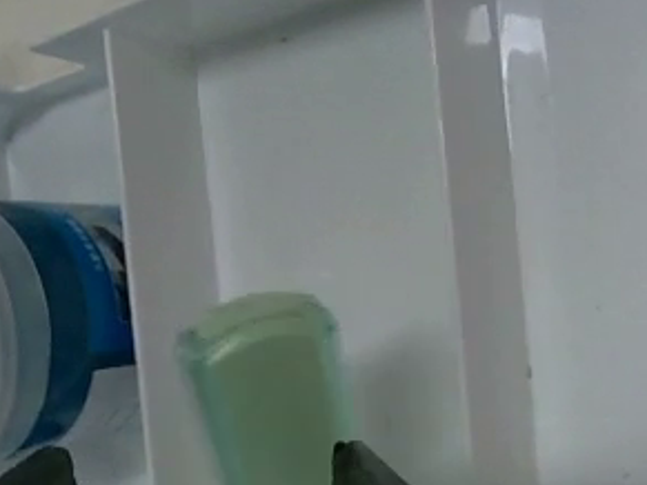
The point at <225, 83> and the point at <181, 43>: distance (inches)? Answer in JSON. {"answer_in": 0.6}
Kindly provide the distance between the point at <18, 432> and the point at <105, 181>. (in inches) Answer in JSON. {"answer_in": 3.5}
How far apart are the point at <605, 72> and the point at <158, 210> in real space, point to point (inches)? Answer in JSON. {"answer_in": 4.1}
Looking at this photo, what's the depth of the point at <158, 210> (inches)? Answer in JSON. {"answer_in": 8.4}
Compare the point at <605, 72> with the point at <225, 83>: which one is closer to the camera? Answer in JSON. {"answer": "point at <605, 72>"}
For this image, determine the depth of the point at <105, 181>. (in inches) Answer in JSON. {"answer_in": 10.1}
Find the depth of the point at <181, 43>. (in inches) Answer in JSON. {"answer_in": 8.9}
